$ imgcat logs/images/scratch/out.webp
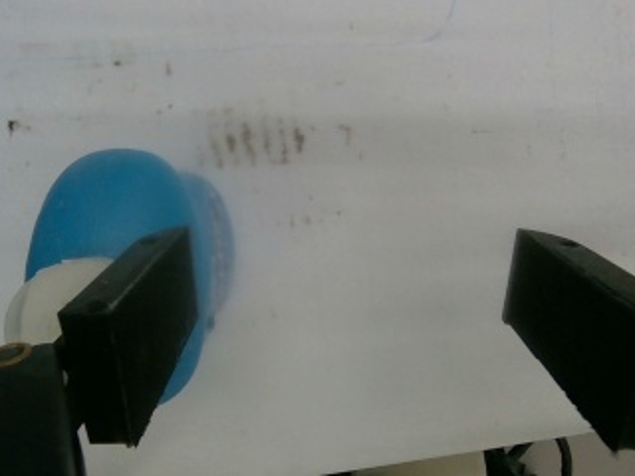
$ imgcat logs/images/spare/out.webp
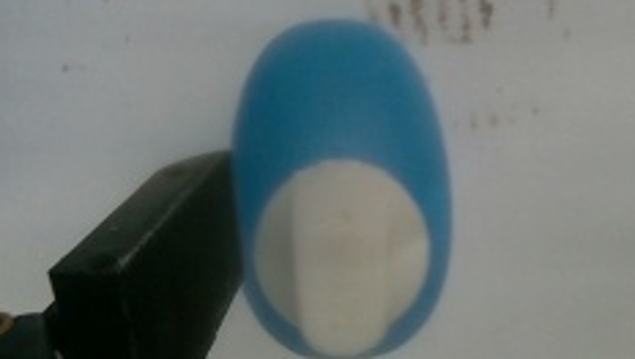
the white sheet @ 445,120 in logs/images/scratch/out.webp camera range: 30.3 cm
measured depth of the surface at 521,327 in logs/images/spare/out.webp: 30.3 cm
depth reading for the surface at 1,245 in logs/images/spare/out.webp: 30.7 cm
